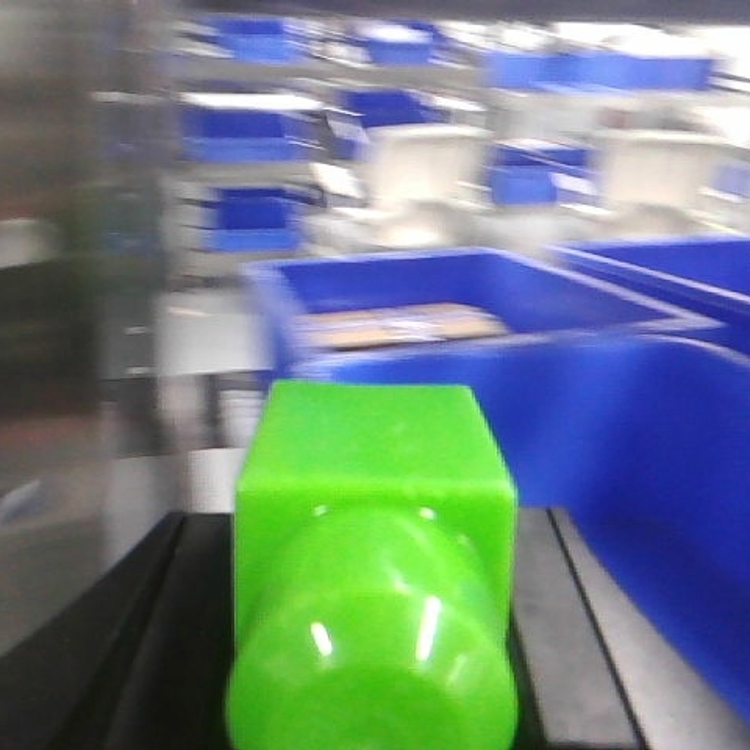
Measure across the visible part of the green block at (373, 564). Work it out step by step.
True size ≈ 3.2 cm
Opposite edges: (235, 564), (511, 564)
Size in pixels = 511 - 235 = 276 px
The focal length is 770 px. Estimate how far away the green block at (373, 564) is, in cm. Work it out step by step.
Depth = focal length × true size / size in pixels = 770 × 3.2 / 276 = 8.9 cm
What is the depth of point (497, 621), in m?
0.08
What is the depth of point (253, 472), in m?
0.09
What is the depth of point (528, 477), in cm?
60.7
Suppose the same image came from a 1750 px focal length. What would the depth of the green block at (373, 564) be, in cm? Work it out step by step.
Depth = focal length × true size / size in pixels = 1750 × 3.2 / 276 = 20.3 cm
